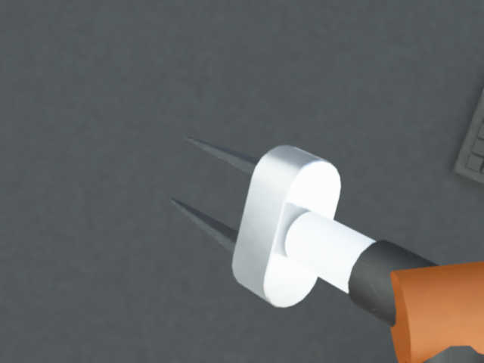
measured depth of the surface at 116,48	1005 mm.
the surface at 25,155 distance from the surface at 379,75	429 mm.
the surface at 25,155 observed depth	988 mm.
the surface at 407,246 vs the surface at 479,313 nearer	The surface at 479,313.
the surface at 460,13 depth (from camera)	1011 mm.
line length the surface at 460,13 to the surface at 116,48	415 mm.
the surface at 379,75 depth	1001 mm.
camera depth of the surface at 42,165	986 mm.
